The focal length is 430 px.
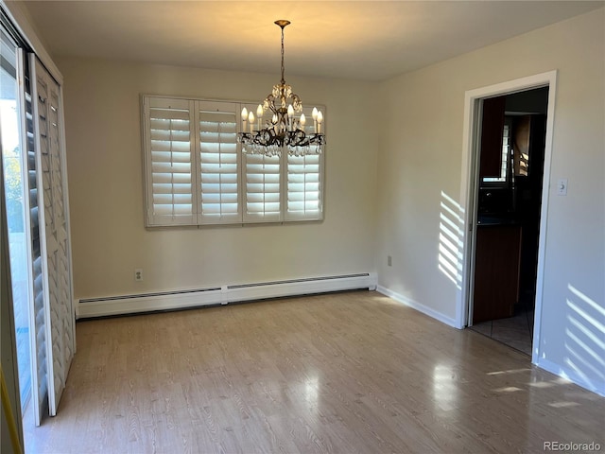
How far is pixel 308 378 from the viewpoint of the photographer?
3053mm

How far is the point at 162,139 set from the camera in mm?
4273

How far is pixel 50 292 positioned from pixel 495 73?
361 cm

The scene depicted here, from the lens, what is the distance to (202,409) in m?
2.66

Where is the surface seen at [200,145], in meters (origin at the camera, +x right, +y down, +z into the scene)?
(-1.04, -0.83, 4.41)

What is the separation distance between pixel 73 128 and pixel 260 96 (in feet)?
6.06

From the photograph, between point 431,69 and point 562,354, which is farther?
point 431,69

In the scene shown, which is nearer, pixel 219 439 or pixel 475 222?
pixel 219 439

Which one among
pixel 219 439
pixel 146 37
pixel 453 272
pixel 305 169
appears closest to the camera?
pixel 219 439

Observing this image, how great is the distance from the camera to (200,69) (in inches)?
172

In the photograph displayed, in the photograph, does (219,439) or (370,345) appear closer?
(219,439)

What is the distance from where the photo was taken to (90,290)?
423 centimetres

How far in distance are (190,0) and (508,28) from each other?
223 cm

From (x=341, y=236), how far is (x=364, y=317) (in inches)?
45.1

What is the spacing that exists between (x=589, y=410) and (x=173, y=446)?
2.46 meters

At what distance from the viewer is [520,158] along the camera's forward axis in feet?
17.9

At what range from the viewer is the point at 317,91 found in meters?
4.84

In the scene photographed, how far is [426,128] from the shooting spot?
4.33 meters

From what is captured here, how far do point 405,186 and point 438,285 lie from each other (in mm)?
1124

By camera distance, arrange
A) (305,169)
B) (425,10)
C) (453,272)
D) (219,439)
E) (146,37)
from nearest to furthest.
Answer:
(219,439) → (425,10) → (146,37) → (453,272) → (305,169)

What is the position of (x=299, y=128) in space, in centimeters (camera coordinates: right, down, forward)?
(-2, -65, 284)

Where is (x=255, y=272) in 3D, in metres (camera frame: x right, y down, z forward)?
(-0.52, 0.51, 4.83)

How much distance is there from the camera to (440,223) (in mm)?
4211
